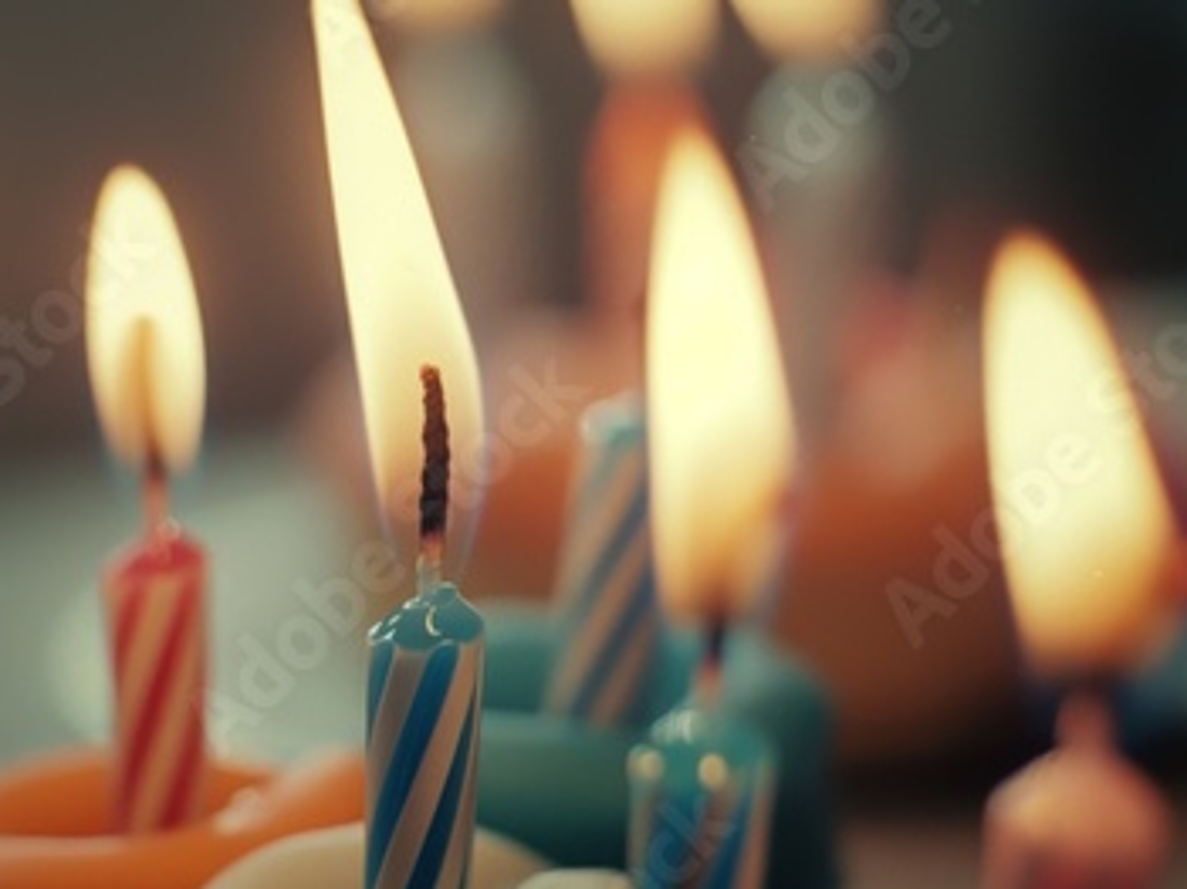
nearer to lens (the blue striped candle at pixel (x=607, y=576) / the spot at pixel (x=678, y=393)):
spot at pixel (x=678, y=393)
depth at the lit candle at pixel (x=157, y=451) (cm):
17.3
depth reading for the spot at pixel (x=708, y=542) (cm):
14.3
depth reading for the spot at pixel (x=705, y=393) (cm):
15.9
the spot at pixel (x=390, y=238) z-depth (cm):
15.2
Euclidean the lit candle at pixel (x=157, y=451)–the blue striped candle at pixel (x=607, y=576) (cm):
2.5
